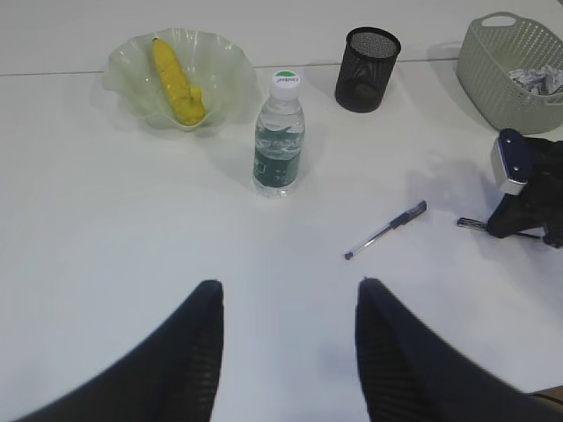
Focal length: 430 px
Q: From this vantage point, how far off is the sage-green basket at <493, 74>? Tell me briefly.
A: The depth of the sage-green basket at <493, 74> is 685 mm.
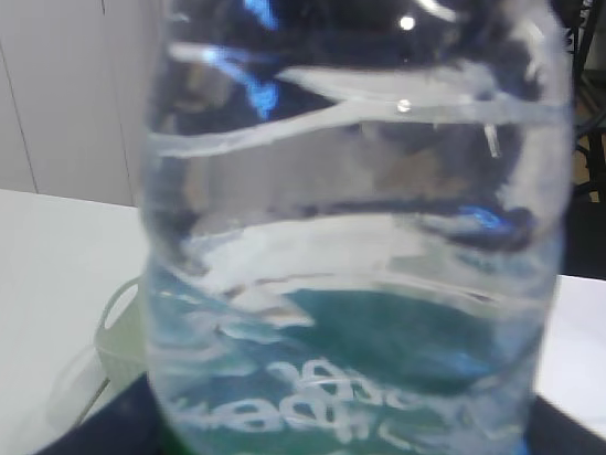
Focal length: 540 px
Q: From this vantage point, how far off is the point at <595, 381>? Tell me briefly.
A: The depth of the point at <595, 381> is 616 mm.
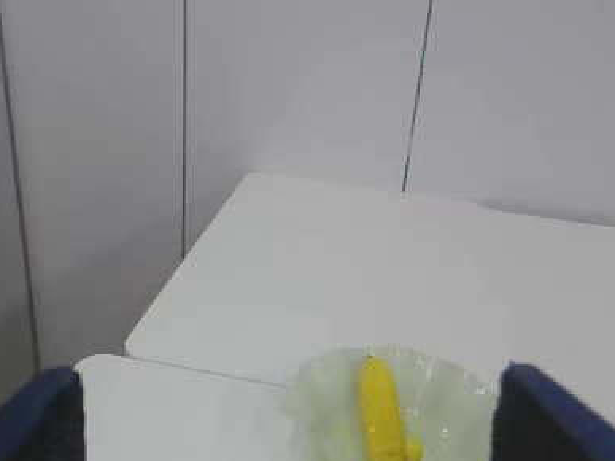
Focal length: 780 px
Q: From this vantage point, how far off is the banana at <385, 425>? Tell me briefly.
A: The depth of the banana at <385, 425> is 747 mm.
